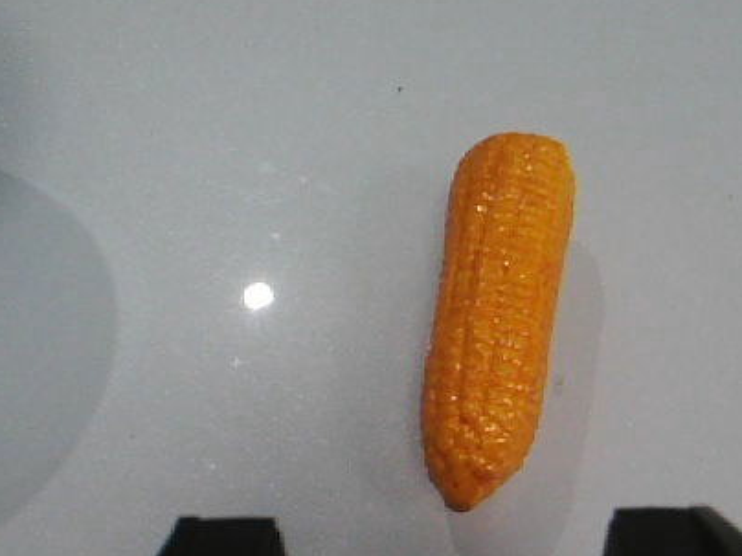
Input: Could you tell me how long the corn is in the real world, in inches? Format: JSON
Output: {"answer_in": 5.1}
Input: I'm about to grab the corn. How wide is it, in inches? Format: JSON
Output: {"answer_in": 1.5}
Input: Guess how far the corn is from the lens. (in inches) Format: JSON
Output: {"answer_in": 11.6}
